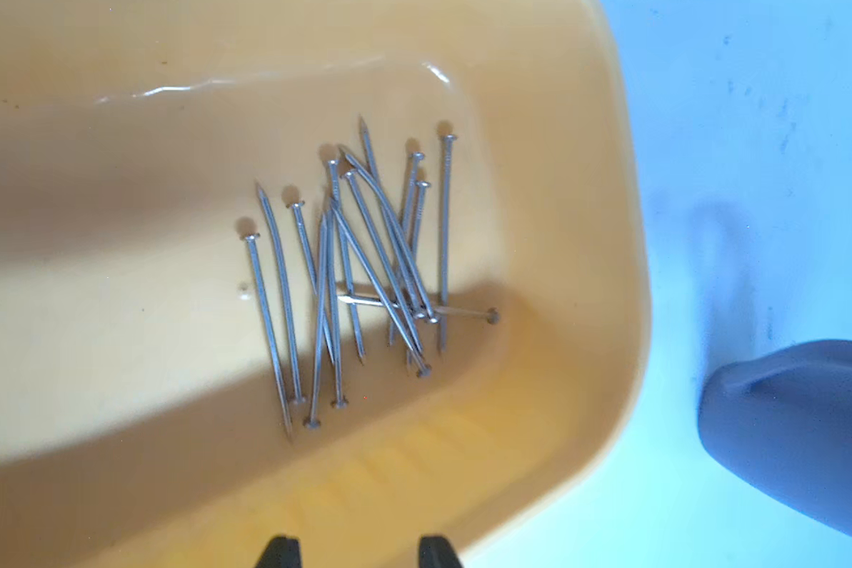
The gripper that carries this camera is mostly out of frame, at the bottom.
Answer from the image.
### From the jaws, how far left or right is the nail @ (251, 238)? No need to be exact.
Left by 4 cm

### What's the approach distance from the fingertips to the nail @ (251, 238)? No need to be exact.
9 cm

